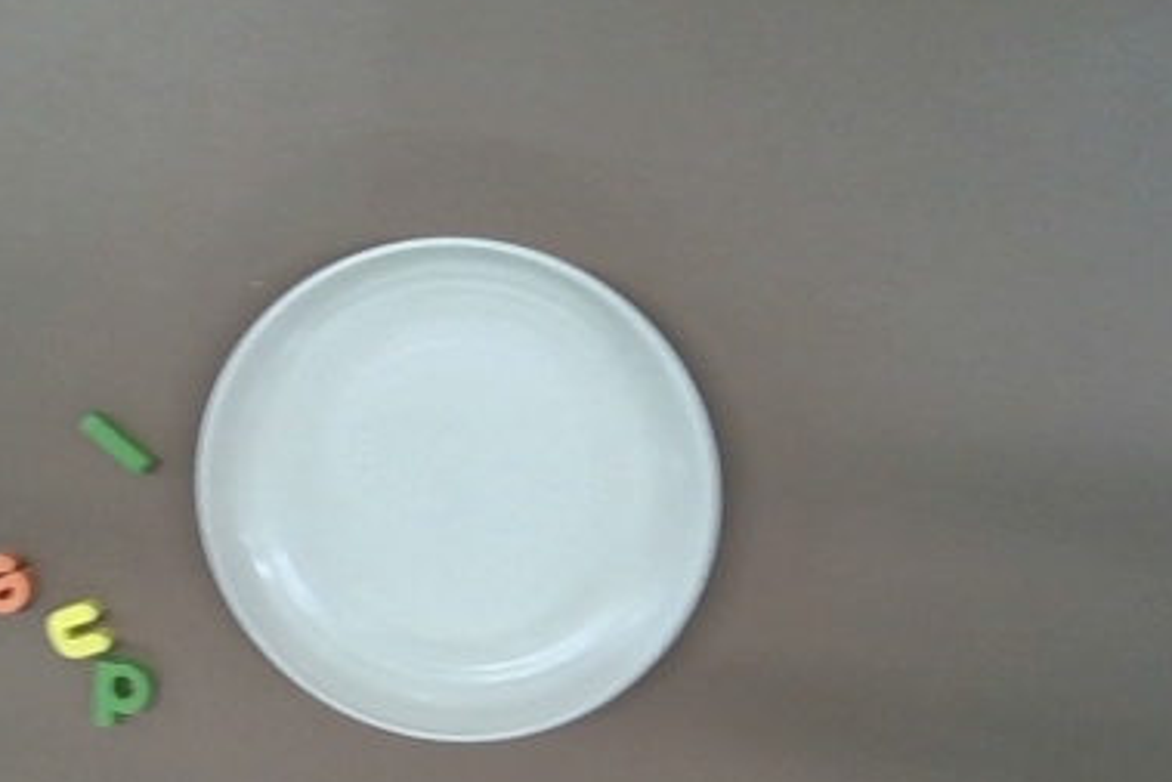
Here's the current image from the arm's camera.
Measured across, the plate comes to 19.9 cm.
